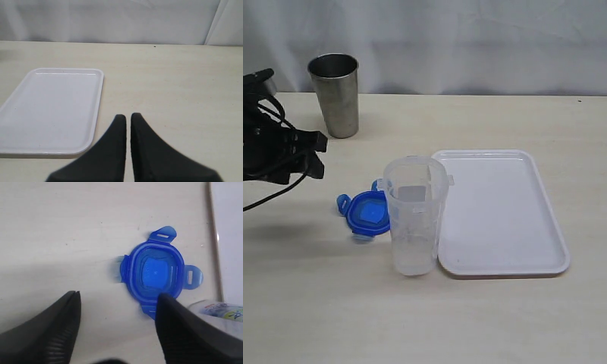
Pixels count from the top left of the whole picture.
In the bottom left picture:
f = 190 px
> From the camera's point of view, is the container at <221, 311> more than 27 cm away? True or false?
false
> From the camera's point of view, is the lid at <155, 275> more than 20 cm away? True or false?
true
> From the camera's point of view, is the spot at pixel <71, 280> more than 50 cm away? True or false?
false
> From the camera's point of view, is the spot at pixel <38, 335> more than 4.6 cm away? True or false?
true
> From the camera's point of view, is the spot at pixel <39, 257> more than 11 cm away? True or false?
true
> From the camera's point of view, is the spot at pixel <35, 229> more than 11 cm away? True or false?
true
